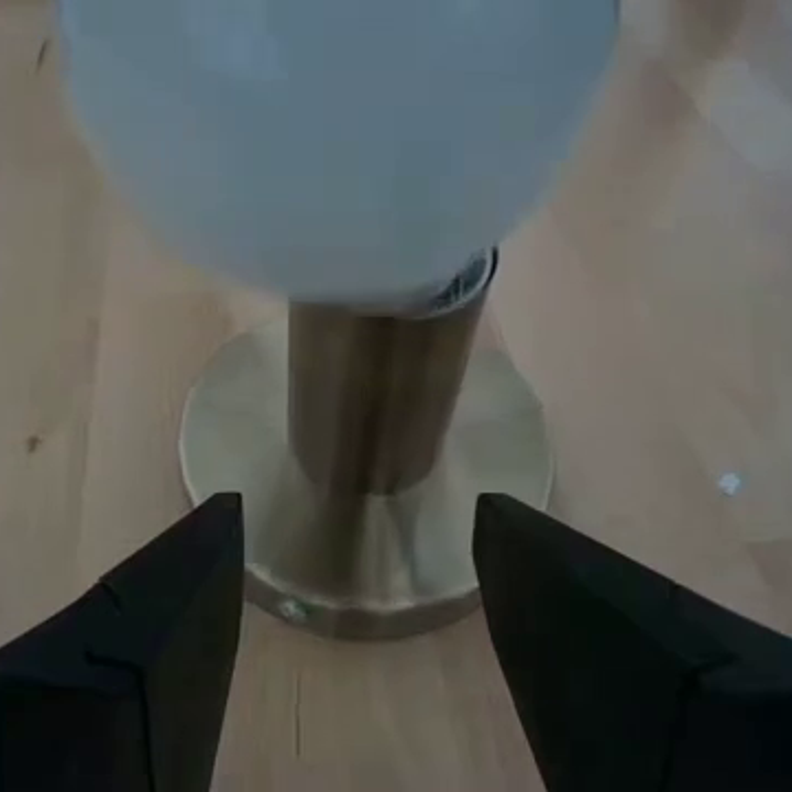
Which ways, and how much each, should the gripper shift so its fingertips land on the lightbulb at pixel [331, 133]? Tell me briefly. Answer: To get to the lightbulb at pixel [331, 133]: 0.2in left, 2.2in up and 0.6in back.
